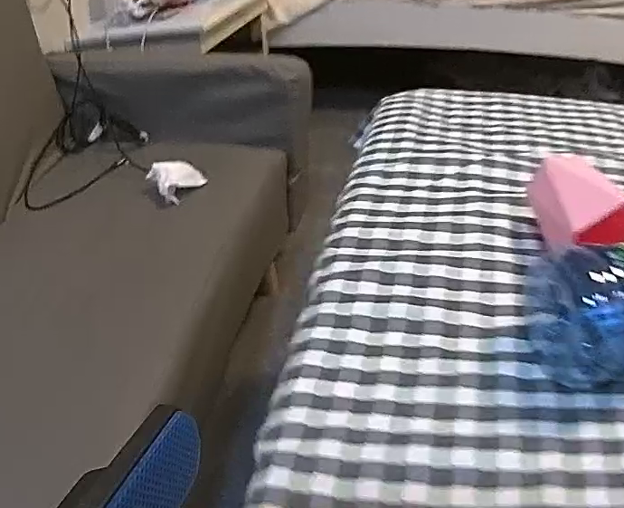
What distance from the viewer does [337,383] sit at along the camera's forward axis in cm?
27.5

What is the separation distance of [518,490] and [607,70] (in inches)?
74.55

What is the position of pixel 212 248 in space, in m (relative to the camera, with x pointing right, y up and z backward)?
(-0.133, 0.007, -0.740)

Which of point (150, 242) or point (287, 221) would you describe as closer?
point (150, 242)

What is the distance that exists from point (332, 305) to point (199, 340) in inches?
14.32

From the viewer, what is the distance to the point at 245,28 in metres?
1.499

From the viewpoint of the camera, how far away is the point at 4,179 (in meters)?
0.877

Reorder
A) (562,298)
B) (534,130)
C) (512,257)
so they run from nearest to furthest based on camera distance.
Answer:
(562,298) < (512,257) < (534,130)

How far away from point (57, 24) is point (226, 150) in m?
0.594

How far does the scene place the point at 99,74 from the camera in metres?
0.997

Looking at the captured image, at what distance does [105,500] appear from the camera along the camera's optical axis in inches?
3.22

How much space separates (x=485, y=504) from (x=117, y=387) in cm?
45.1

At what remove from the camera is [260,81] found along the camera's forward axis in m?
0.928

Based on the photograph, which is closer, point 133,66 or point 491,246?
point 491,246

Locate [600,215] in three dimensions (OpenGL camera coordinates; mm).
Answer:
(157, 21, -275)

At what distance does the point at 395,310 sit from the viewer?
0.313m

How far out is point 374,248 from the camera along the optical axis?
363mm

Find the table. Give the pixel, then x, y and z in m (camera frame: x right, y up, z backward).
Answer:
(448, 503), at (0.054, -0.106, -0.214)
